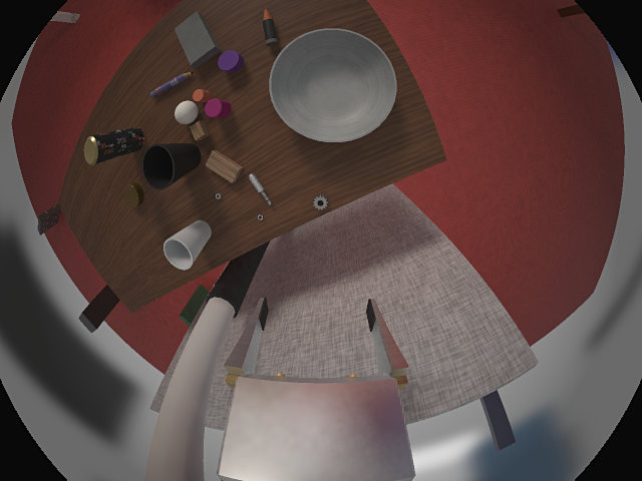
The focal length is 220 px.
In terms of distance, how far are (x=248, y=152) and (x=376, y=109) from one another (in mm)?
220

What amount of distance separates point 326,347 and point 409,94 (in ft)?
1.750

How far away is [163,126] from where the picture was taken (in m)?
0.304

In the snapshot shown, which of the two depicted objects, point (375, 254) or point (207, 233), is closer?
point (207, 233)

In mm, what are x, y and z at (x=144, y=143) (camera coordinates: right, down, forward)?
(-367, -202, 317)

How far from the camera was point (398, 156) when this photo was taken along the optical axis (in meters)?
0.332

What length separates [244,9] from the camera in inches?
7.94

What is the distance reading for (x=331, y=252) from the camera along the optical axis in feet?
2.667

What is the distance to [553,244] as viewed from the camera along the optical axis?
1.342 meters

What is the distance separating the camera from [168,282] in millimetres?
493

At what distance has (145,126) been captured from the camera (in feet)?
0.982

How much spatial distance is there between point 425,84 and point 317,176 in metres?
1.119

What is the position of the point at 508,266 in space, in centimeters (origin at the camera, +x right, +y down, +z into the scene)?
(172.9, 23.6, 147.7)

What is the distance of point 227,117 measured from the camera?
305mm

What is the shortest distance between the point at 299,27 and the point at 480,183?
145.5 cm

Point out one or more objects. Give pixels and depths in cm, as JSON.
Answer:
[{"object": "cup", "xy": [193, 243], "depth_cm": 33.7}, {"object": "cylinder", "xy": [218, 108], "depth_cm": 26.4}, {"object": "plug", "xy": [259, 186], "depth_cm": 35.4}, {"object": "block", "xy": [224, 166], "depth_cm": 33.3}, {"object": "bowl", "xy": [332, 85], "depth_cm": 27.8}, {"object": "gear", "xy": [320, 203], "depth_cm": 37.3}]

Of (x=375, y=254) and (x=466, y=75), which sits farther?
(x=466, y=75)

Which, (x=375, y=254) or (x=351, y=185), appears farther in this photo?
(x=375, y=254)
